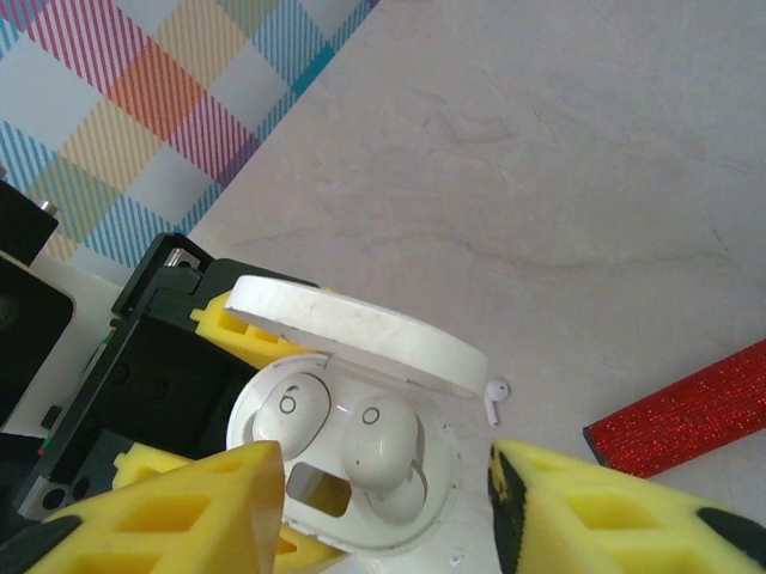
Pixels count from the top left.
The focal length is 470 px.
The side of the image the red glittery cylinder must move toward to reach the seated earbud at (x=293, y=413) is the left.
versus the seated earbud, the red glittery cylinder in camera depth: farther
